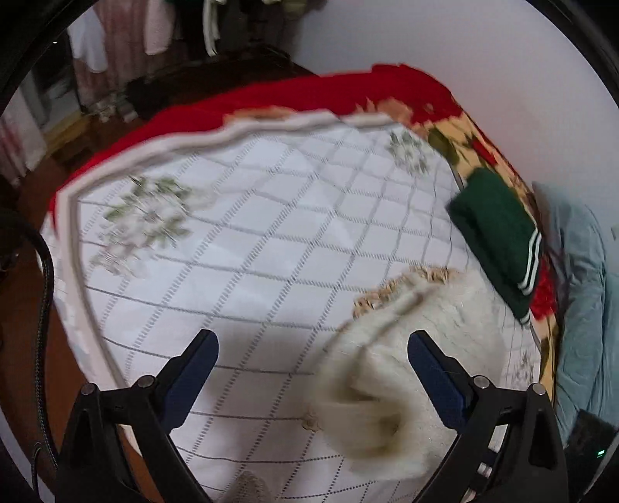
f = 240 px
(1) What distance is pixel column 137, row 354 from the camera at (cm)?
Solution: Maybe 19.9 cm.
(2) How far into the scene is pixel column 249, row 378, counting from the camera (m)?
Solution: Pixel column 249, row 378 sits about 0.237 m away.
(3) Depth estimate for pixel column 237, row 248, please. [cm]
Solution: Somewhere near 28.7 cm.
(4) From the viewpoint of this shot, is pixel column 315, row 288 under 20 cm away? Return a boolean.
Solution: false
